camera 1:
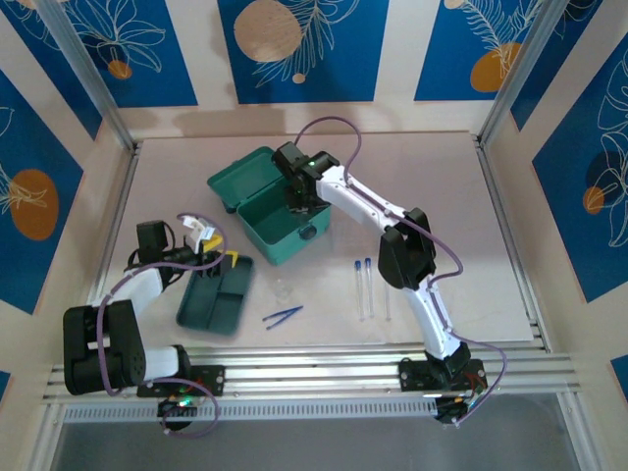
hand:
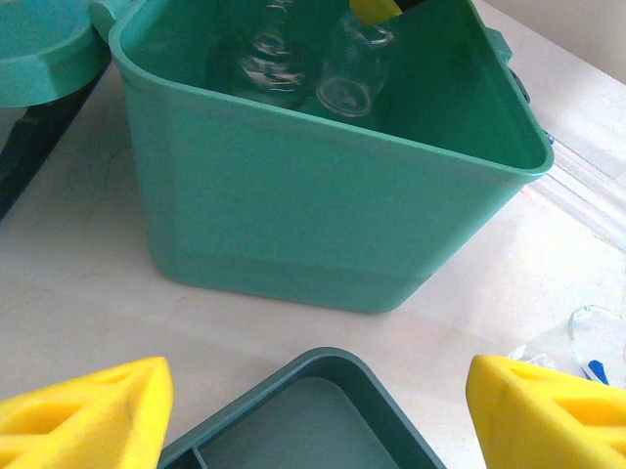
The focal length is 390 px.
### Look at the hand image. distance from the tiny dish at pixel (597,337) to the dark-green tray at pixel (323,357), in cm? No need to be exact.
21cm

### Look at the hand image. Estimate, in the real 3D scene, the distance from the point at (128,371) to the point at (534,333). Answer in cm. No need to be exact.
25cm

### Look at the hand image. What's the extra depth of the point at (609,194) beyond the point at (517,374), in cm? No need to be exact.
30cm

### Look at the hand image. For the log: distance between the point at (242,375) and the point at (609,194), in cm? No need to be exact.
40cm

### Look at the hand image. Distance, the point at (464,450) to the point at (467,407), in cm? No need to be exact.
2cm

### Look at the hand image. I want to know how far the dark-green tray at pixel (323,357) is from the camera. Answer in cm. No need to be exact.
17cm

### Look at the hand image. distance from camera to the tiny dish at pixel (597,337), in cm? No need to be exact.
26cm

